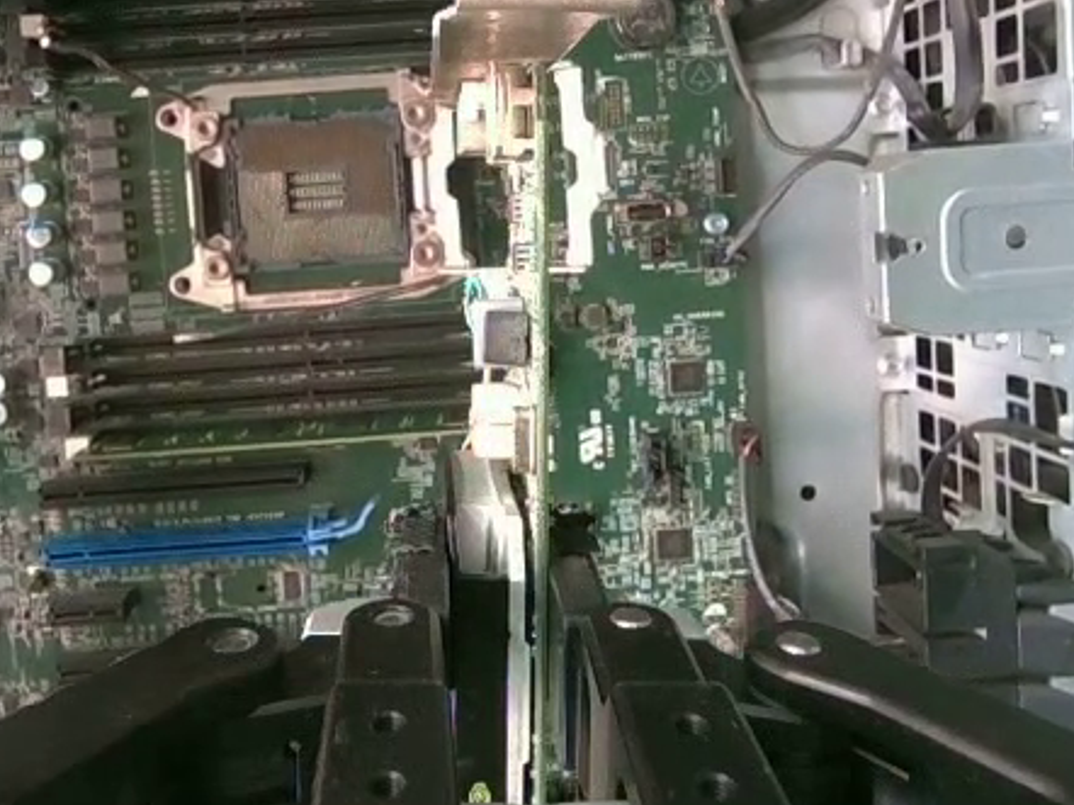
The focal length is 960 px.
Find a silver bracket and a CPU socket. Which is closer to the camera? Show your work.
Silver bracket: pixel (990, 234), depth ≈ 24.7 cm
CPU socket: pixel (314, 178), depth ≈ 32.0 cm
Compare the depths: 24.7 < 32.0
Answer: silver bracket
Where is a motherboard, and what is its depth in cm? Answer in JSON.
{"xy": [212, 307], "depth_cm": 32.3}
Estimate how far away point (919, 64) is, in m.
0.32
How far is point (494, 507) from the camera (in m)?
0.14
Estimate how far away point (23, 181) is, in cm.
32.0
